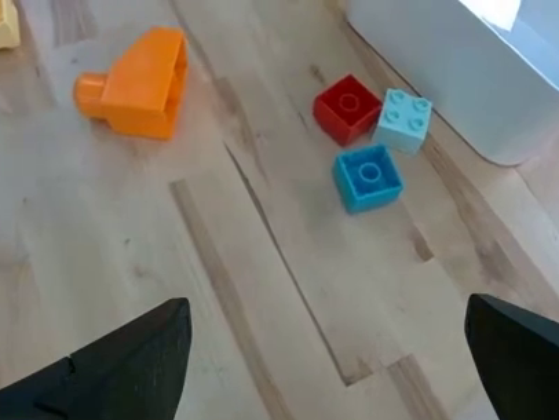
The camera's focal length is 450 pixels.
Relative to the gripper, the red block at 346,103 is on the right.
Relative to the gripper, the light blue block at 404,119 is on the right.
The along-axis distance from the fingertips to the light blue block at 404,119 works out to 20 centimetres.
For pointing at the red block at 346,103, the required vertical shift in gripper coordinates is up.
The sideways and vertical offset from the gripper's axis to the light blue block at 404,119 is 6 centimetres right and 3 centimetres up.
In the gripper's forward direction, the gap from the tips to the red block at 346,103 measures 21 centimetres.
